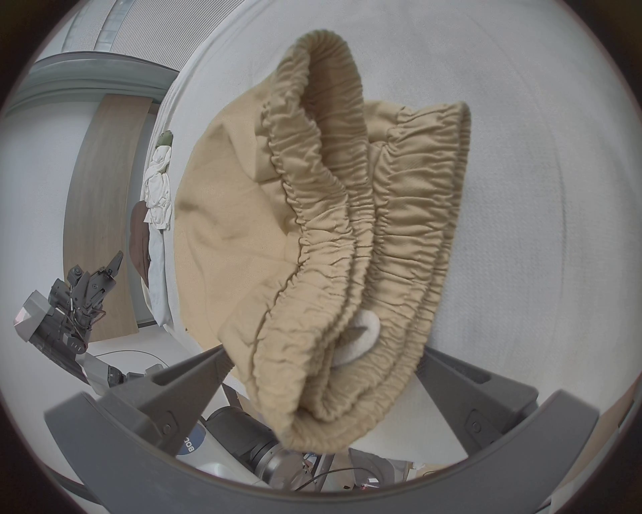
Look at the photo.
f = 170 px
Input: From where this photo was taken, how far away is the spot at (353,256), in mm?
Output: 63
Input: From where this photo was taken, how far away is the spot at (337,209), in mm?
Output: 67
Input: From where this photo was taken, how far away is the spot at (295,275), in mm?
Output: 73
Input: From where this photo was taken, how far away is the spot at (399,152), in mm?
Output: 53
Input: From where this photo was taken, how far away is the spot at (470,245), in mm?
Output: 67
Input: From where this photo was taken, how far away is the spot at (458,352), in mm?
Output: 72
